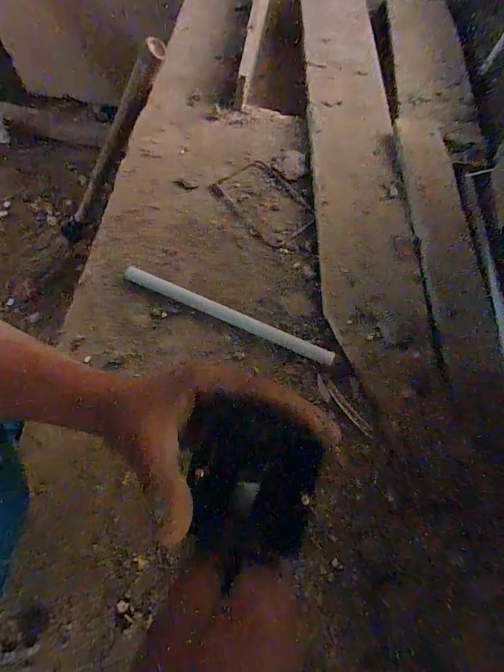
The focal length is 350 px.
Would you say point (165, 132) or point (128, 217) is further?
point (165, 132)

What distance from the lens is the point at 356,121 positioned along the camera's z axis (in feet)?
1.899

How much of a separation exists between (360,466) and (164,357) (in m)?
0.261

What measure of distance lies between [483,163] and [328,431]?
0.491 meters

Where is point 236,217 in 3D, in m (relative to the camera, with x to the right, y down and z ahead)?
(-0.023, -0.174, 0.509)

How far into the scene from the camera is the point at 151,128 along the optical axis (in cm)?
56.3

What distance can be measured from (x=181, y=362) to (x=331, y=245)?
264 millimetres

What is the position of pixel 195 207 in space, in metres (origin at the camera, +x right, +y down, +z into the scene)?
(-0.084, -0.189, 0.509)

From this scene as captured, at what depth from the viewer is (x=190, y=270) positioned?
1.553 feet

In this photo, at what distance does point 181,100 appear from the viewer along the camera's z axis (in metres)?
0.586

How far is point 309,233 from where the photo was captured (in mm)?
504

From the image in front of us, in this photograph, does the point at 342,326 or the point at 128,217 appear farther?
the point at 128,217

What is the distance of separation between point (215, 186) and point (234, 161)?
6.2 centimetres

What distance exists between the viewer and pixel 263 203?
1.721 ft

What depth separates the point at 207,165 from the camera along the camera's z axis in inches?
21.28

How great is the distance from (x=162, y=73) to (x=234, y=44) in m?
0.149

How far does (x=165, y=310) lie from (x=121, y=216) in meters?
0.159

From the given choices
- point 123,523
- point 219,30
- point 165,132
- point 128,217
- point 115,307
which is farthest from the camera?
point 219,30

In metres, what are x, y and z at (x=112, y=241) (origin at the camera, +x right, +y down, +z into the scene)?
(-0.189, -0.127, 0.470)

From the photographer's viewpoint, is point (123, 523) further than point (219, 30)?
No

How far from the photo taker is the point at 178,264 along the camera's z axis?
47.1 cm

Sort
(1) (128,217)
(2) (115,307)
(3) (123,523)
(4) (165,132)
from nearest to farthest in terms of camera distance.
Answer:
1. (3) (123,523)
2. (2) (115,307)
3. (1) (128,217)
4. (4) (165,132)

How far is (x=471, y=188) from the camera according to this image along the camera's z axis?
0.533 meters
